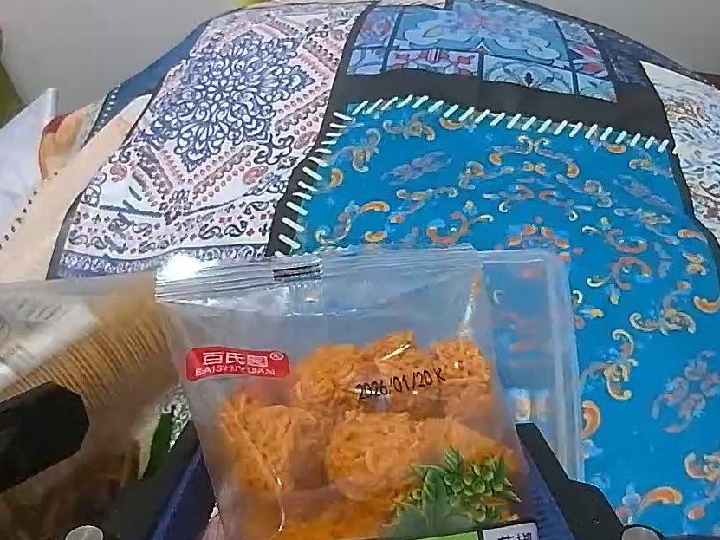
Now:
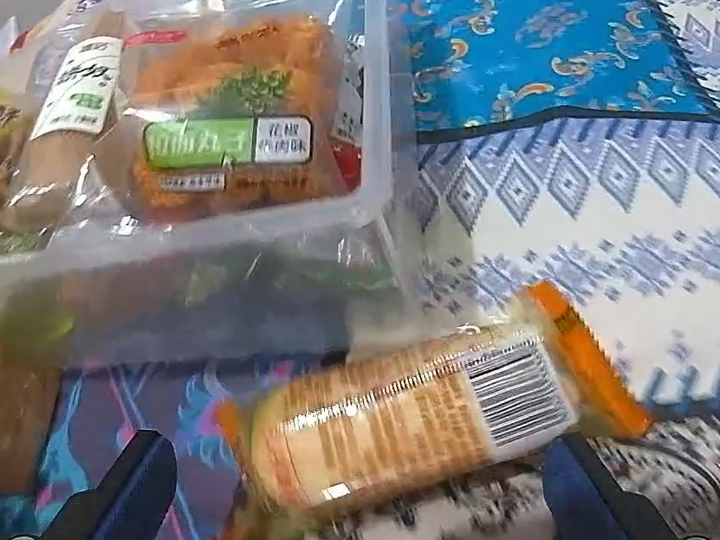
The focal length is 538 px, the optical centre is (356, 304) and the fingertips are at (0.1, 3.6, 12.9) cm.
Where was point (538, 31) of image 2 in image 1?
[677, 406]
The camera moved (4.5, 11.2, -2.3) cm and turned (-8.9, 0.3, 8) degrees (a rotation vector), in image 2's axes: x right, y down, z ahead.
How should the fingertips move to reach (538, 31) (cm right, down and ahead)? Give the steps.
Same point in image 1: (677, 406)
Lens distortion: too large to triangulate
Depth ≈ 20.5 cm
Right of the camera ≈ 8.0 cm
Down from the camera ≈ -12.0 cm
Offset = (right, down, depth) - fingertips = (8.0, -12.0, 20.5) - (0.1, 3.6, 12.9) = (7.9, -15.6, 7.6) cm
If I closed now, would that point be between the fingertips? no
